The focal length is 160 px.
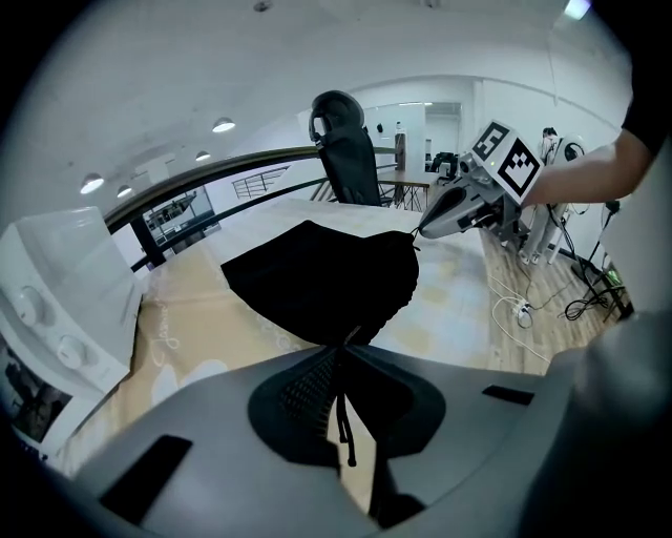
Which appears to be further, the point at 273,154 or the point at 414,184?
the point at 414,184

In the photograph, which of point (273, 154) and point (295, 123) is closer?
point (273, 154)

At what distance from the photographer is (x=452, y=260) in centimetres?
23.2

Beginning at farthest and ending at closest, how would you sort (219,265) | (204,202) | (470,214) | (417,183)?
(204,202)
(417,183)
(219,265)
(470,214)

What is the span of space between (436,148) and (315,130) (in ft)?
21.201

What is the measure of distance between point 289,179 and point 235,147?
406.6 centimetres

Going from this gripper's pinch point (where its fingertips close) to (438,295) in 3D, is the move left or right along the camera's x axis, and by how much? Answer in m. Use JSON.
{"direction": "right", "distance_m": 0.120}

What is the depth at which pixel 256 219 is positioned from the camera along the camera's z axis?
0.558 m

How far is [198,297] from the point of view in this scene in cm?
22.8

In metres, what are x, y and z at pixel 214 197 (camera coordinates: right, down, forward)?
(-4.750, -2.745, 4.931)

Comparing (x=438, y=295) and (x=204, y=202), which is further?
(x=204, y=202)

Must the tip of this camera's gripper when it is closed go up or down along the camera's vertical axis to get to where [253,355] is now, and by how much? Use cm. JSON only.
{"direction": "down", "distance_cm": 4.2}

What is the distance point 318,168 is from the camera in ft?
8.410

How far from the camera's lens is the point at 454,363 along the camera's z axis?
0.377 feet

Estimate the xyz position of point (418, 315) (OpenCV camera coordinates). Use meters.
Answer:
(0.091, 0.054, 0.164)

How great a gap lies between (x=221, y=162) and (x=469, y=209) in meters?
0.862

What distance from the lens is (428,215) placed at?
0.228 metres

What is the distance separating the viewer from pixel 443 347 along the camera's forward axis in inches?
5.11

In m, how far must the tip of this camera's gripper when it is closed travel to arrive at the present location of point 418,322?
0.094

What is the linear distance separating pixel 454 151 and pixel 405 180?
5746 millimetres

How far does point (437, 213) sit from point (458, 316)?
15.9 centimetres

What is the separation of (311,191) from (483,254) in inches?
118.52

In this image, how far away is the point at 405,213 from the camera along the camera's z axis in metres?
0.424

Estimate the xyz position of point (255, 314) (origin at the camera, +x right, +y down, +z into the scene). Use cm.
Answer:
(-10.9, 6.3, 19.4)

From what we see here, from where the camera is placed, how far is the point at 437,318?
6.14 inches

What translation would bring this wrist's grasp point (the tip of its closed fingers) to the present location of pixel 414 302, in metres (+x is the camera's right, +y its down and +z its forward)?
(0.085, -0.012, 0.070)

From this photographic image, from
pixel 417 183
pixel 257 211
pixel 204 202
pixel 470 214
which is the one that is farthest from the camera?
pixel 204 202
